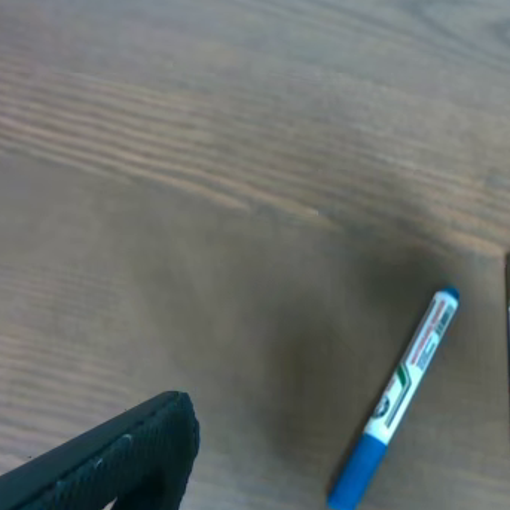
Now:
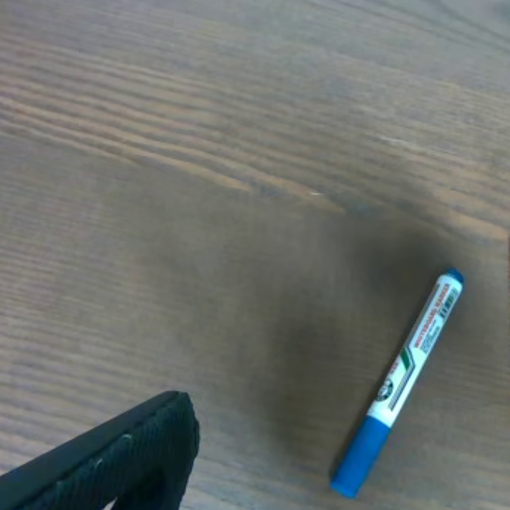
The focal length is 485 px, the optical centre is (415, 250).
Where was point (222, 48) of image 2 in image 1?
[221, 68]
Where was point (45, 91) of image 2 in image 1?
[45, 111]
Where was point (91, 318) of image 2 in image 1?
[88, 337]
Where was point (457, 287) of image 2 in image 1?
[452, 304]
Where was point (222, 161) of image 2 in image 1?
[220, 180]
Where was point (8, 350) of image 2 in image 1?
[4, 369]
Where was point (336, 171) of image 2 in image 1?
[333, 189]
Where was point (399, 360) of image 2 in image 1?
[395, 377]
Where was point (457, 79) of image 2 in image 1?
[452, 98]
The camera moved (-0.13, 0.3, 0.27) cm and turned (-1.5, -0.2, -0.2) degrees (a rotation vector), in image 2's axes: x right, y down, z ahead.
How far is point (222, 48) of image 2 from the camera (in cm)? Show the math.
Same point in image 1: (221, 68)
Lens distortion: small
Corrected for the turn = (221, 68) rotated by (1.5, 0.2, 0.2) degrees = (222, 53)
Parallax in y = 53 − 48 = 5 px, too small to triangulate
Estimated depth ≈ 36.6 cm
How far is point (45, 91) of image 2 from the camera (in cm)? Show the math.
Same point in image 1: (45, 111)
Lens distortion: too large to triangulate
Estimated depth ≈ 32.1 cm
